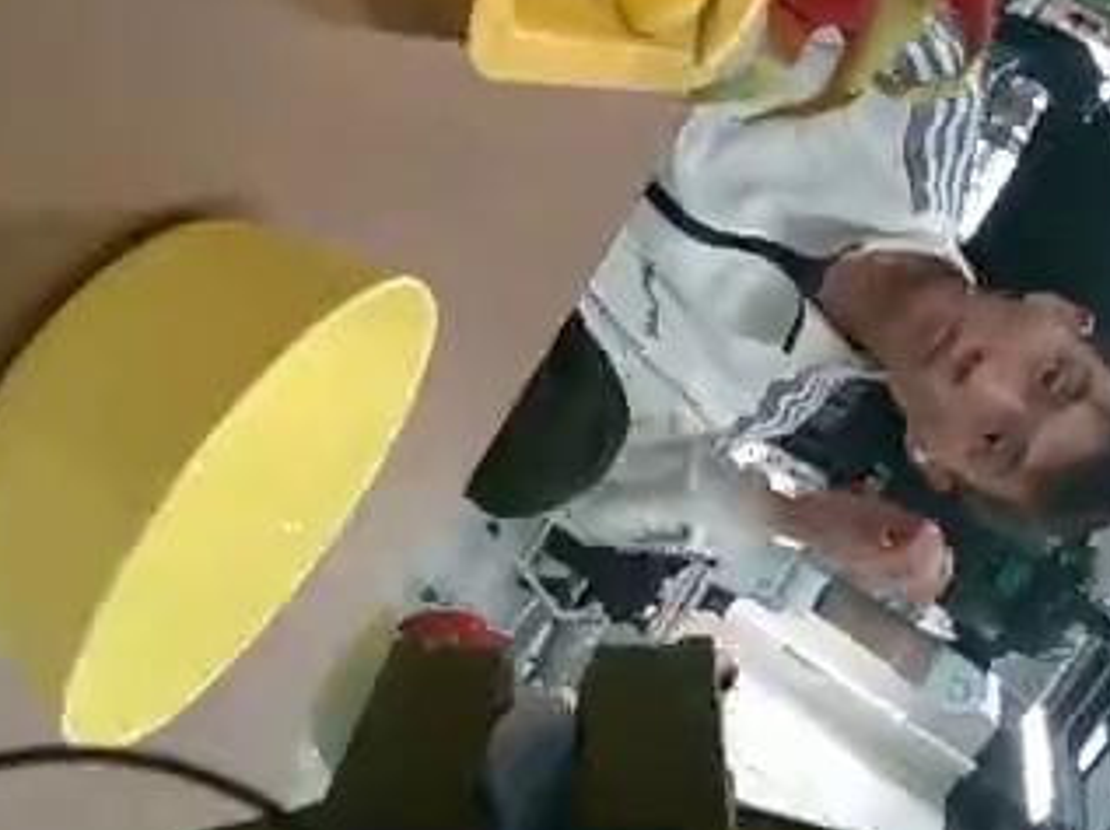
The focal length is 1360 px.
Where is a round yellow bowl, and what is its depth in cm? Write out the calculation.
Position in the image: (187, 432)
Opposite edges: (15, 662), (323, 250)
Span in the image = √((323 - 15)² + (662 - 250)²) = 514 px
Actual span ≈ 9.8 cm
Depth = focal length × actual span / span in the image = 1360 × 9.8 / 514 = 25.9 cm
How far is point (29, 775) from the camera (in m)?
0.394
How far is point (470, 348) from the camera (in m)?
0.564
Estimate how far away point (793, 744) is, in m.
6.543
